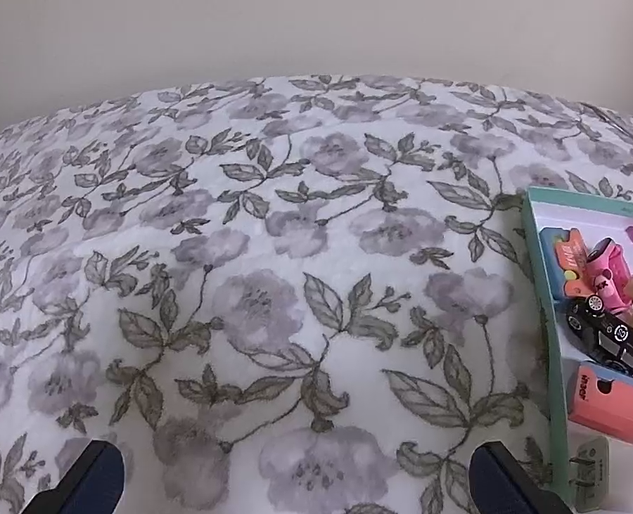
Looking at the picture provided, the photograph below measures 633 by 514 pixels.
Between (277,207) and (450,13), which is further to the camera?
(450,13)

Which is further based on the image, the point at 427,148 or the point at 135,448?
the point at 427,148

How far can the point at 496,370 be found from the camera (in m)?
0.256

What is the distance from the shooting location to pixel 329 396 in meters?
0.258

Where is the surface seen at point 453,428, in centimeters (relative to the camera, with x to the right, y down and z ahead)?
(8.3, 10.0, 23.4)

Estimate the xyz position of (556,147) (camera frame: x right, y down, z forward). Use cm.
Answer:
(26.4, -13.0, 41.6)

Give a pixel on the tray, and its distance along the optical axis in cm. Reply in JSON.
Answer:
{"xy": [553, 390], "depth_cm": 22.6}

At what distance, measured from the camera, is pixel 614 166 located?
0.391 metres

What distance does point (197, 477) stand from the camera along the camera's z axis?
0.228m

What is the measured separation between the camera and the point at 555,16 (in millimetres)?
442

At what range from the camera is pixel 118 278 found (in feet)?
1.148

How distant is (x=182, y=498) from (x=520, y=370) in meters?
0.229

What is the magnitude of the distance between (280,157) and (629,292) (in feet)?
1.127

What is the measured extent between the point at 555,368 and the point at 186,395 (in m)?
0.239

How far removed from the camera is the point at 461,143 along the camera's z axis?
16.66 inches

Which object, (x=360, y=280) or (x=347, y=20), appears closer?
(x=360, y=280)

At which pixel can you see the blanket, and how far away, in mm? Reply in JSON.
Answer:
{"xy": [190, 299], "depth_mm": 324}

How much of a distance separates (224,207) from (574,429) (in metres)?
0.337

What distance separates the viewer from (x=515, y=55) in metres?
0.496
